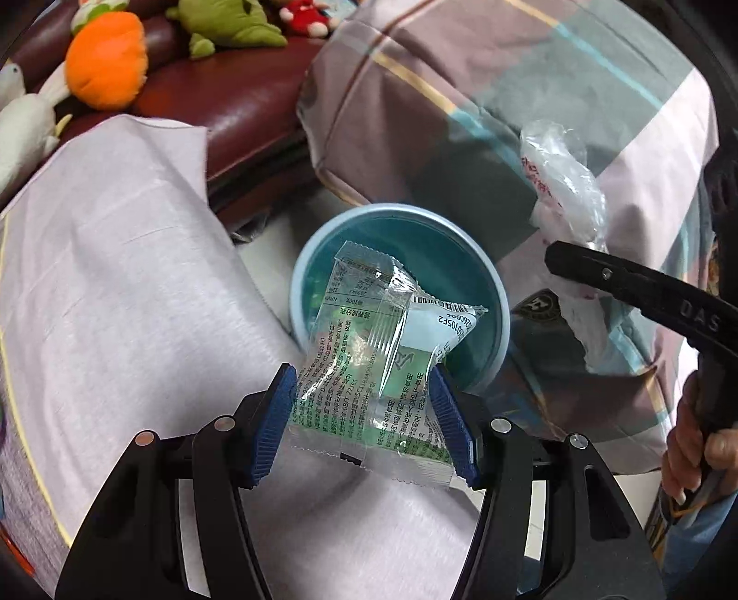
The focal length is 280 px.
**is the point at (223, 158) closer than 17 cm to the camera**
no

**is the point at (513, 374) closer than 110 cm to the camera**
yes

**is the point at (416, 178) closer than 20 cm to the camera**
no

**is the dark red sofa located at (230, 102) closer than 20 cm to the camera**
no

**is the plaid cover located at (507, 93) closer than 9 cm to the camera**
no

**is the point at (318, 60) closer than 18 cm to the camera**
no

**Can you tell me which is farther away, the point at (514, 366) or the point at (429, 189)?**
the point at (514, 366)

